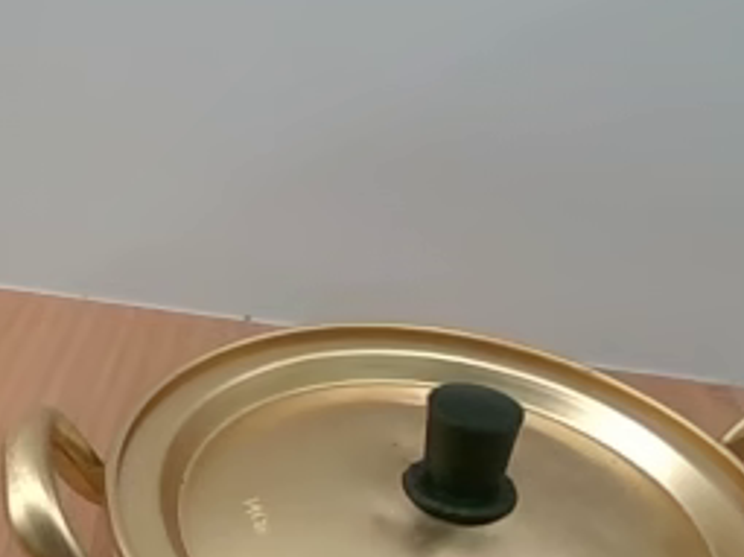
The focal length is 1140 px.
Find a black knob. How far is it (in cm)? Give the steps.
Pixel: (462, 456)
Opposite edges: (458, 522), (468, 383)
Size in pixels = sqrt((468 - 458)^2 + (522 - 383)^2) = 139 px
Actual size ≈ 3.2 cm
Depth = focal length * actual size / size in pixels = 1140 * 3.2 / 139 = 26.2 cm
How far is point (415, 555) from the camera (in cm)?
25.0
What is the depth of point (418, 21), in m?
0.430
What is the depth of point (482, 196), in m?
0.465
